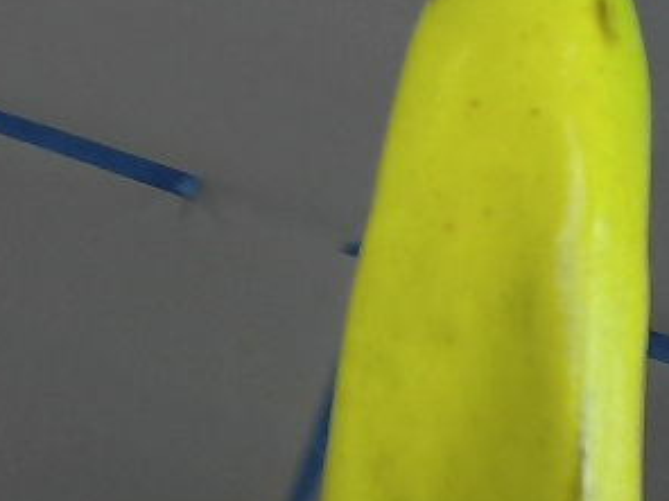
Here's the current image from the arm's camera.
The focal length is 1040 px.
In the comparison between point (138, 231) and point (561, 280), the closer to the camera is point (561, 280).
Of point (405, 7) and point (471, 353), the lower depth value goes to point (471, 353).
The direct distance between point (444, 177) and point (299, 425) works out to 30.4 cm.
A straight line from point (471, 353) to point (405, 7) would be 33.5 cm long.
